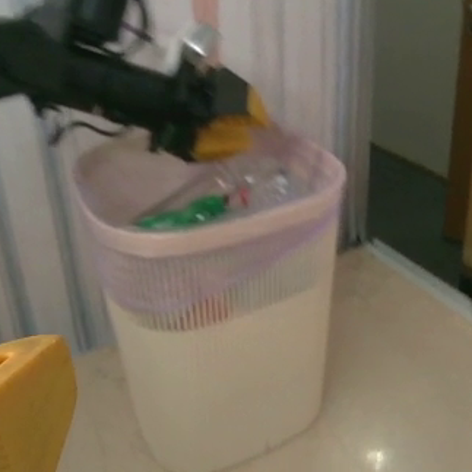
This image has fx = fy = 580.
you're the gripper. is the bin at (219, 306) less than 83 centimetres from your fingertips? Format: JSON
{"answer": true}
